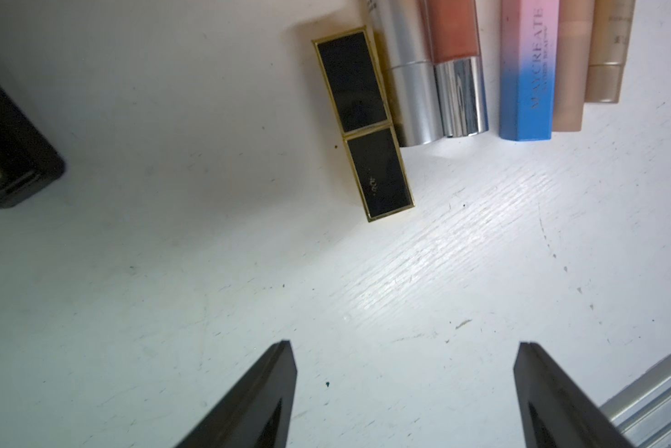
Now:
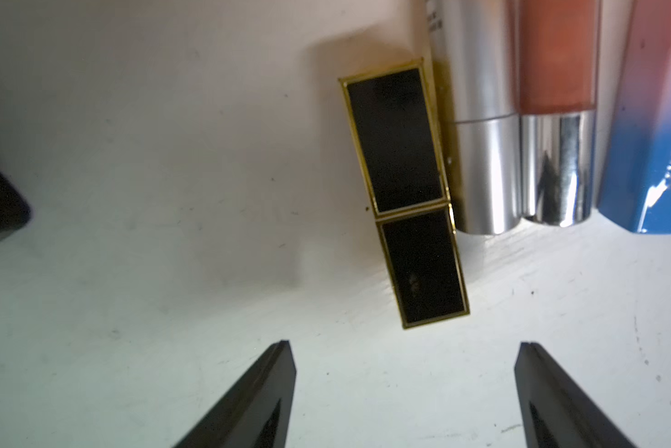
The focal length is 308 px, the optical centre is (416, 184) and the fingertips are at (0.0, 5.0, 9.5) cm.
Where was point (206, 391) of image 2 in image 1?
[210, 316]
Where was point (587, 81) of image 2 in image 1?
[472, 38]
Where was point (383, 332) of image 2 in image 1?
[354, 246]
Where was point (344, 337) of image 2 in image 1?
[324, 254]
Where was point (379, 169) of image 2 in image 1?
[342, 100]
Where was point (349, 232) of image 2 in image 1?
[323, 166]
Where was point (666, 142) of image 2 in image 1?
[527, 76]
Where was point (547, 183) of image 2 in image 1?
[456, 108]
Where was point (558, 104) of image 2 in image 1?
[456, 53]
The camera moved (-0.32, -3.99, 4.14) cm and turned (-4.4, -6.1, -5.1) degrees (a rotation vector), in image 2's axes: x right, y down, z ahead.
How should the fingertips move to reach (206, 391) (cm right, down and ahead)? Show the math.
In image 1: (210, 316)
Lens distortion: small
Corrected for the turn = (210, 316) rotated by (4.4, 6.1, 5.1) degrees = (250, 266)
Parallax in y = 266 − 391 = -125 px
Pixels from centre = 266 − 184 = 82 px
Depth = (focal length × move down − pixels from centre × move ahead) ÷ parallax = (308 × (-3.99) − 82 × 4.14) ÷ (-125) = (-1228.92 − 339.48) ÷ (-125) = -1568.4 ÷ (-125) = 12.5 cm
Right of the camera ≈ -8.5 cm
Down from the camera ≈ 7.8 cm
Offset = (right, down, depth) − fingertips = (-8.5, 7.8, 12.5) − (0.0, 5.0, 9.5) = (-8.5, 2.8, 3.0) cm
Between the fingers? no
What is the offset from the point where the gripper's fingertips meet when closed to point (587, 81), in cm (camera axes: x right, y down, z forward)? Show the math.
In image 1: (472, 38)
Lens distortion: small, but non-square pixels can throw off triangulation
Depth ≈ 8.5 cm
Right of the camera = (x − centre x) × depth ÷ focal length = (587 − 416) × 8.5 ÷ 308 = 4.7 cm
Down from the camera = (y − centre y) × depth ÷ focal length = (81 − 184) × 8.5 ÷ 308 = -2.8 cm
Offset = (right, down, depth) − fingertips = (4.7, -2.8, 8.5) − (0.0, 5.0, 9.5) = (4.7, -7.8, -1.0) cm
Between the fingers? no
